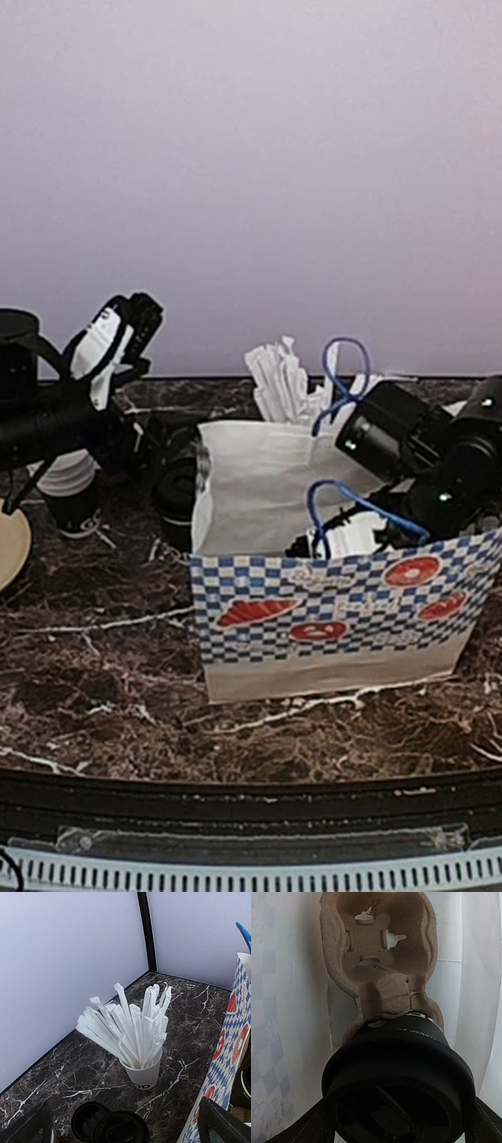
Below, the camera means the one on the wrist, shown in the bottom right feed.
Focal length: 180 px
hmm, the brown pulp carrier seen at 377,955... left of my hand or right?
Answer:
To grasp the brown pulp carrier seen at 377,955, the jaws have to slide left.
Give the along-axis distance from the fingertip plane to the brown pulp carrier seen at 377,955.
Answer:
In the gripper's forward direction, the gap from the tips to the brown pulp carrier seen at 377,955 measures 107 mm.
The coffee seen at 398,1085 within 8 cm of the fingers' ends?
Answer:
Yes.
